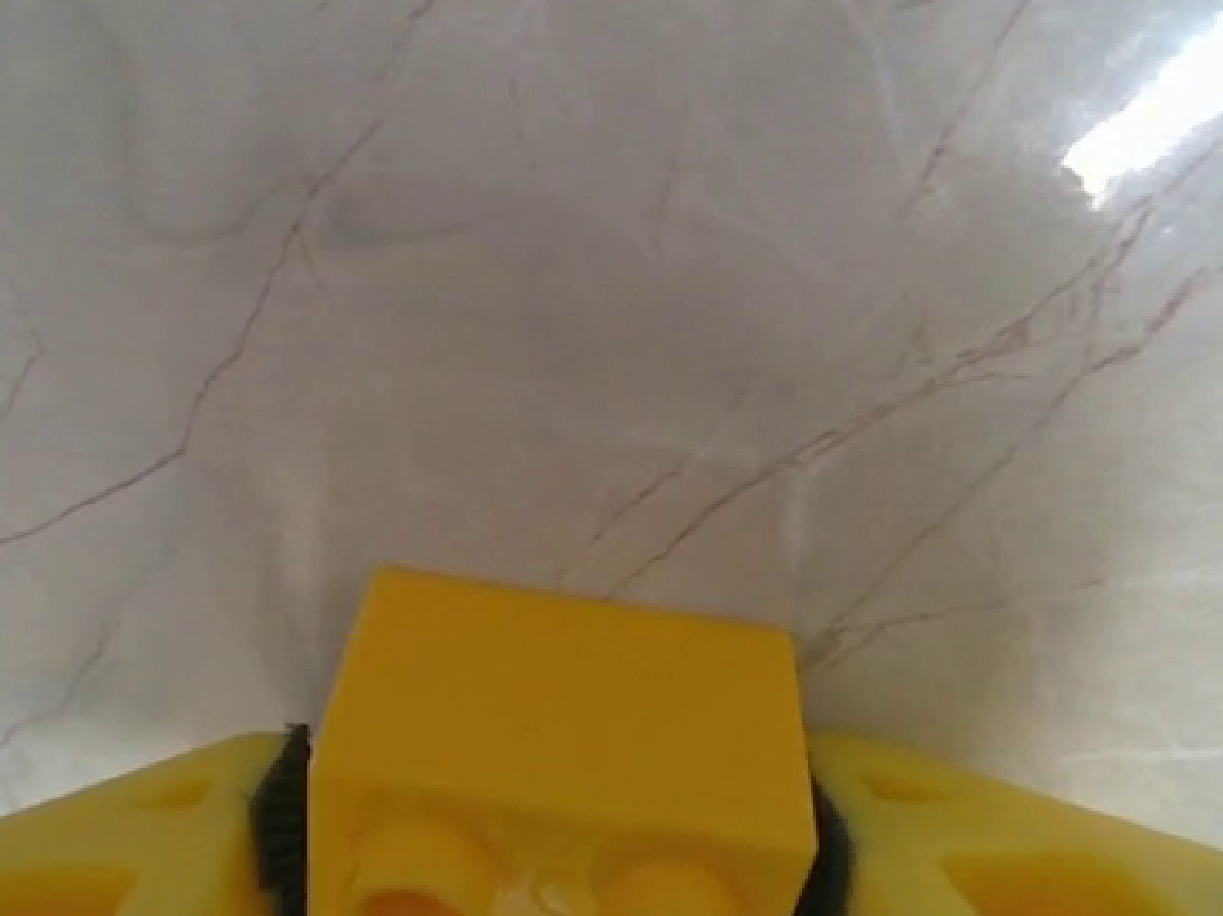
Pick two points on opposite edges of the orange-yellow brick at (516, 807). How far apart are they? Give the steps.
Real span ~ 3.2 cm
Edges: (311, 807), (809, 807)
Span in the image = 809 - 311 = 498 px
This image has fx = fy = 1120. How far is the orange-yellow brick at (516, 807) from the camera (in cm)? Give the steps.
Distance = focal length * real span / span in the image = 1120 * 3.2 / 498 = 7.2 cm
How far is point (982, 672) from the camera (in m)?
0.083
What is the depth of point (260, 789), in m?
0.078
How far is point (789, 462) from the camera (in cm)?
7.6
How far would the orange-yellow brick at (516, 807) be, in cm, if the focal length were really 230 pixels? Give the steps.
Distance = focal length * real span / span in the image = 230 * 3.2 / 498 = 1.5 cm
